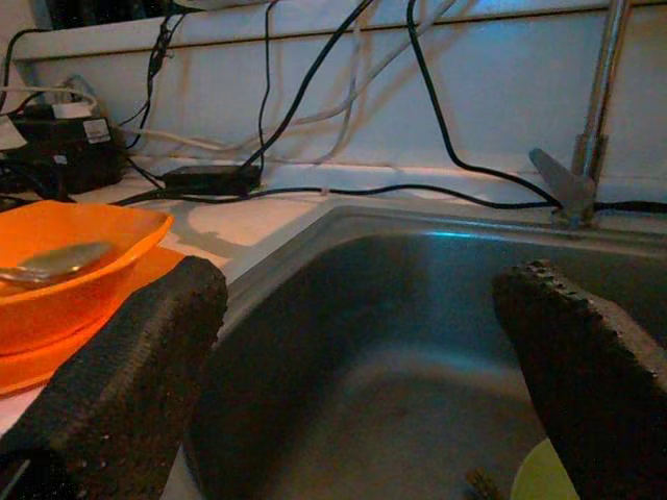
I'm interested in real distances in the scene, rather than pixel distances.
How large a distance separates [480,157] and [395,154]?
10.6cm

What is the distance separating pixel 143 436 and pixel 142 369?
0.41 inches

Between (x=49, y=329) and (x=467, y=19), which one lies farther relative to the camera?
(x=467, y=19)

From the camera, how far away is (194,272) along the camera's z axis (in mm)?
87

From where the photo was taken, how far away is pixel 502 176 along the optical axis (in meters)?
0.449

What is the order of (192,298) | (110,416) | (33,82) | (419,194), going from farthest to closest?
(33,82) → (419,194) → (192,298) → (110,416)

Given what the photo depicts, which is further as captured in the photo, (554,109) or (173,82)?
(173,82)

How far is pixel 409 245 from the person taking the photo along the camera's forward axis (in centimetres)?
44.9

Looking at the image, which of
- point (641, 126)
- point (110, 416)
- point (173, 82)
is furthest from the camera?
point (173, 82)

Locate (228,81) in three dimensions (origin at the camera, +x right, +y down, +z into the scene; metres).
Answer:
(-0.146, -0.222, 0.566)

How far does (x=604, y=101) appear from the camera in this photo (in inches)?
14.89

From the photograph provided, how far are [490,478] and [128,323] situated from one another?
38.4cm

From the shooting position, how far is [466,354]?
0.459 metres

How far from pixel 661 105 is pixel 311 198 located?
0.387 metres

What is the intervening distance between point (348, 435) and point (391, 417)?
0.049 meters

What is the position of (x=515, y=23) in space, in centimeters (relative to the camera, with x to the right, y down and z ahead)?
(18.1, -22.1, 41.4)

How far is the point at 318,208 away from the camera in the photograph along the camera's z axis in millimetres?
514

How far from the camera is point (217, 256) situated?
15.78 inches

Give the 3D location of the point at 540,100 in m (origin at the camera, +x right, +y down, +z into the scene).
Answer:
(0.212, -0.148, 0.428)

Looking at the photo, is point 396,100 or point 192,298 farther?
point 396,100

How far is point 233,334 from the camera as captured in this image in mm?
297

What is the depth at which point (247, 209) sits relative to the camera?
524 mm

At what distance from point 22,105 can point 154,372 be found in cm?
78.2
